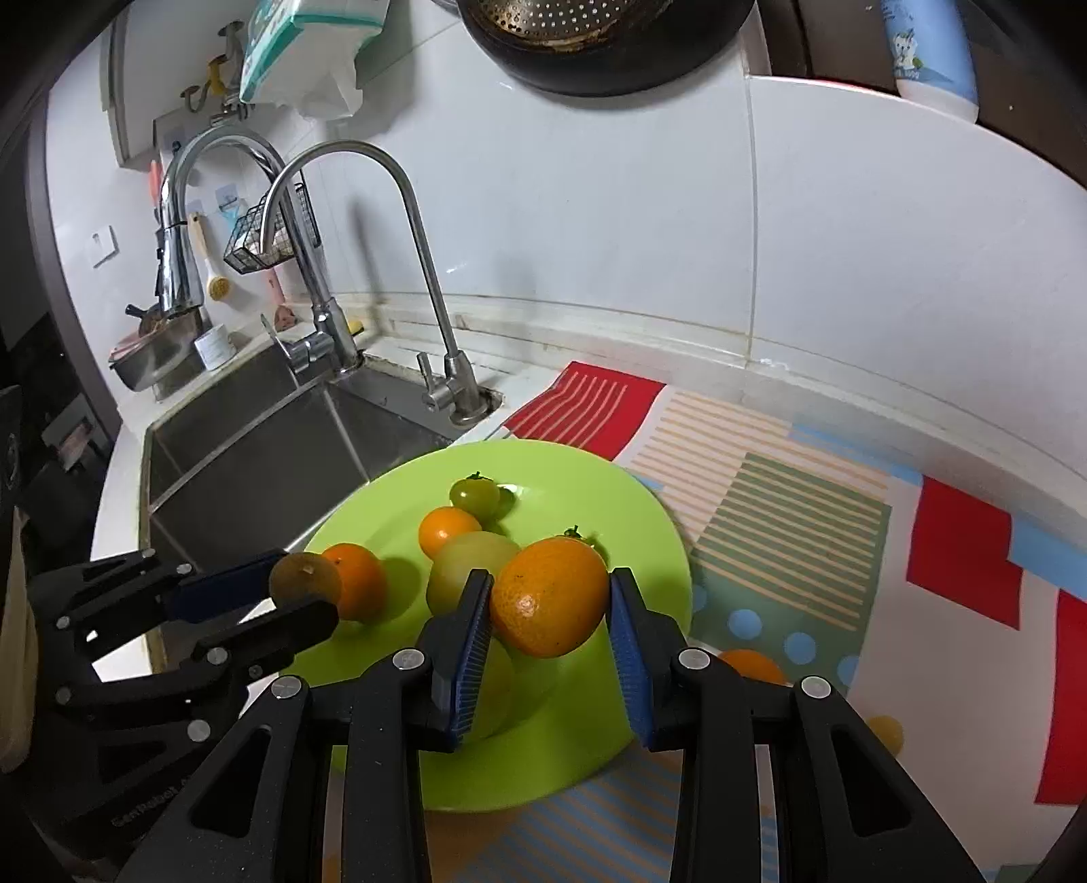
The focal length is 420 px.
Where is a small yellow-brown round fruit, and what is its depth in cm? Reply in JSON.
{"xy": [299, 574], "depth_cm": 12.6}
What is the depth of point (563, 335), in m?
0.361
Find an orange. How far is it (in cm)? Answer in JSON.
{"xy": [549, 599], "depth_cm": 10.2}
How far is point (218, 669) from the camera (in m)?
0.078
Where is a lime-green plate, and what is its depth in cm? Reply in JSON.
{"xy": [564, 728], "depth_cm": 14.2}
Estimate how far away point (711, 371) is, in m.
0.286
